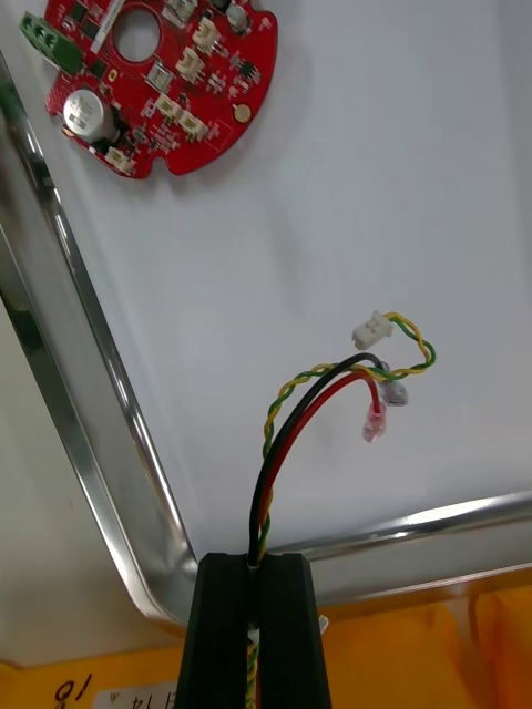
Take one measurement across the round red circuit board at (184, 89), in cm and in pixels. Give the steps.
Actual size ~ 8.5 cm
Edges: (52, 89), (266, 89)
Size in the image = 266 - 52 = 214 px
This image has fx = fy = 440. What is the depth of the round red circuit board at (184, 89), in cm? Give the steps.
Distance from the camera = focal length * actual size / size in the image = 440 * 8.5 / 214 = 17.5 cm
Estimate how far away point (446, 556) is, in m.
0.208
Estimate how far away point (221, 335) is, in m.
0.199
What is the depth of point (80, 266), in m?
0.192
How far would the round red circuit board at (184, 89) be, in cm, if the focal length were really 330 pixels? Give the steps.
Distance from the camera = focal length * actual size / size in the image = 330 * 8.5 / 214 = 13.1 cm
